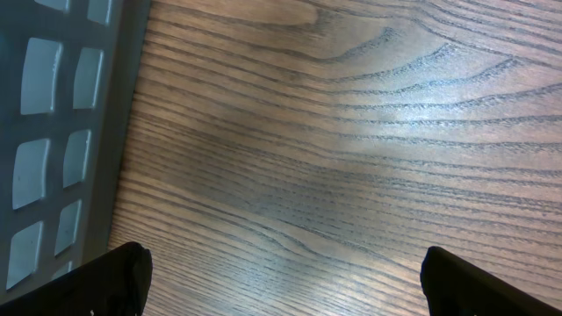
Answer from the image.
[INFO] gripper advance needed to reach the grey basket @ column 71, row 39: 0.042 meters
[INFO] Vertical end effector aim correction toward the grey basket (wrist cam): up
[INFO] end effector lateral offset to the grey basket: left: 0.077 meters
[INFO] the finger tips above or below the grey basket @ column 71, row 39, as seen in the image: below
